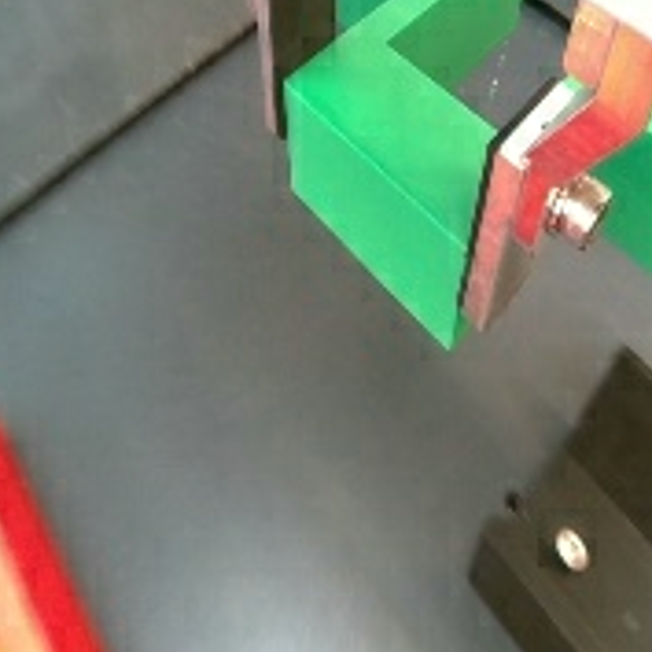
Of the two, the surface at 359,156 and the surface at 156,528, which one is farther back?
surface at 156,528

Estimate how far from the lens the surface at 274,609 is. (Unit: centimetres) Roughly is fine.
23

Is the surface at 547,12 nearer than 49 cm to the camera or not?
yep

Tell me the distance between the surface at 230,314 and the surface at 274,609. (Unit: centimetres) Roughly is fine.
11

Camera-to-surface at 230,314 range in centimetres? Roughly is fine.
29

Could you tell me how far apart the surface at 193,359 and the surface at 359,156 really are in centimetres? Roughly is fine.
16

